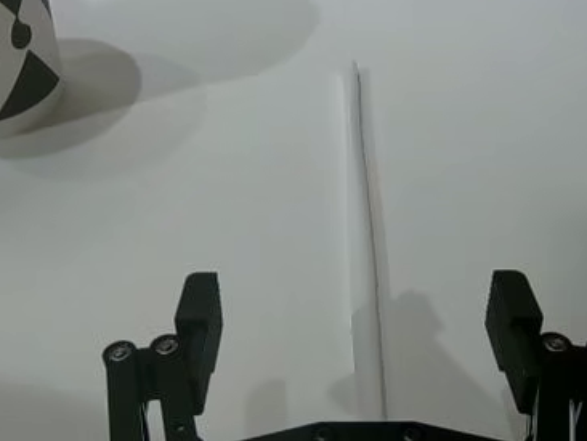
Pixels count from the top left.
Weighing the spot at (404, 66) against the straw at (364, 242) for camera distance, the nearer is the straw at (364, 242).
The spot at (265, 84) lies at roughly thirty-one centimetres from the camera.
The range from the camera to the spot at (443, 157) is twenty-seven centimetres.
